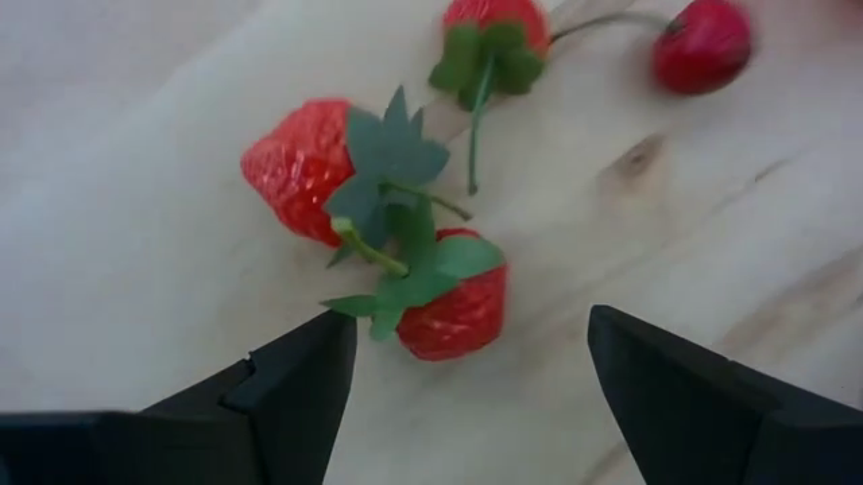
**From the viewpoint of someone facing the lens, which side is the red strawberry at (445, 329) on when compared to the red cherry at (703, 49), right or left?**
Right

**On which side should I place a label so it stays clear of the red cherry at (703, 49), left or right?**
Left

